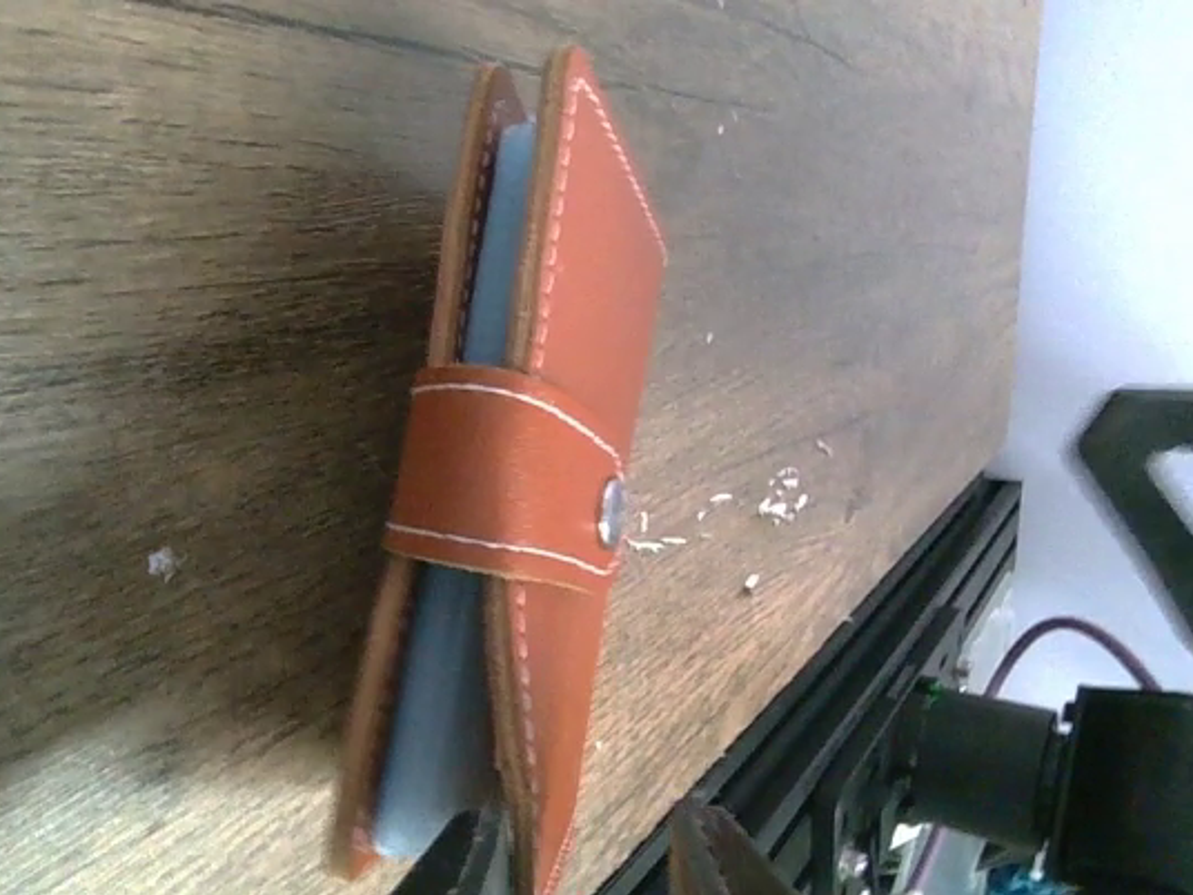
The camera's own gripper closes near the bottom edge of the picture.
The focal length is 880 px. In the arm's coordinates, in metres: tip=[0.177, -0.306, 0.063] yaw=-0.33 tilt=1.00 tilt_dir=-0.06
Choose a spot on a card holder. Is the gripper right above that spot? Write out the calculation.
Card holder: pixel (510, 495)
Spot straight below the gripper: (542, 841)
Gap right in the picture ~ 0.001 m
Gap up in the picture ~ 0.040 m
Picture right, in the arm's axes = (cos(yaw), sin(yaw)) = (cos(-0.33), sin(-0.33)) = (0.946, -0.324)
Picture up, in the arm's axes = (-sin(yaw), cos(yaw)) = (0.324, 0.946)
Move = gap right * picture right + gap up * picture up = 0.001 * (0.946, -0.324) + 0.040 * (0.324, 0.946) = (0.014, 0.038) m
Goal = tip + move = (0.177, -0.306) + (0.014, 0.038) = (0.191, -0.268) m
Distance to move = sqrt(0.014**2 + 0.038**2) = 0.040 m
Lined up (within 0.02 m)? 0.040 >= 0.02, so no
